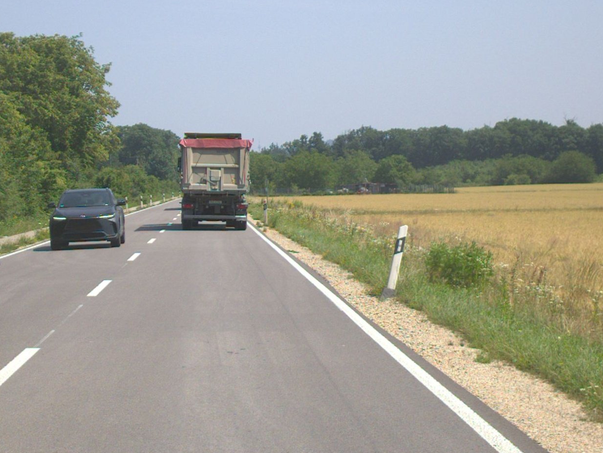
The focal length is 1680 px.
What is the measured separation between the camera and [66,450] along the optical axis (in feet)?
32.4

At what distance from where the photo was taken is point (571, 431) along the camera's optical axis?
36.5 feet

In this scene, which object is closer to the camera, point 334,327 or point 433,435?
point 433,435

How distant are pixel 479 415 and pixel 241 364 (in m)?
3.57

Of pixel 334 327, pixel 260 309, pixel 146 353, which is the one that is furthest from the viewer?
pixel 260 309

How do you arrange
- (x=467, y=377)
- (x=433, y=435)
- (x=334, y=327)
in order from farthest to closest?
1. (x=334, y=327)
2. (x=467, y=377)
3. (x=433, y=435)

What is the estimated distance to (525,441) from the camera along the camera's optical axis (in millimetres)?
10269

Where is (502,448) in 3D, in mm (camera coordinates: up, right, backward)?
(-1311, 1194, -10090)

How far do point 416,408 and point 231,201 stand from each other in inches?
1982

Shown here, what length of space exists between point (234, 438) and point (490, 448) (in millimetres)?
1600

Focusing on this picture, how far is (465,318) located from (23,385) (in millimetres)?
7849

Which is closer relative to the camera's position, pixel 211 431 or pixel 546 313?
pixel 211 431

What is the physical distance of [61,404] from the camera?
11.8 metres

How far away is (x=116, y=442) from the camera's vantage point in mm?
10012

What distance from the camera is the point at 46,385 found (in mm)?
13005

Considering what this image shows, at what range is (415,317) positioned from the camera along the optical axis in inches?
816

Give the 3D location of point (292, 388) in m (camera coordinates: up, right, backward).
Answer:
(-1.24, -0.07, -12.96)

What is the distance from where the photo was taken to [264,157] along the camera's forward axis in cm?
6188

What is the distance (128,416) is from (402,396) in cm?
234

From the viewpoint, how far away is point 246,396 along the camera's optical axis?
40.9 ft

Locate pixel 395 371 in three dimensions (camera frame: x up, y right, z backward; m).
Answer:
(-1.21, 0.79, -14.21)

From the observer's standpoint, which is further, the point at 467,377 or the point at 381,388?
the point at 467,377

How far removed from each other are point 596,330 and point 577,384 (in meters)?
4.21
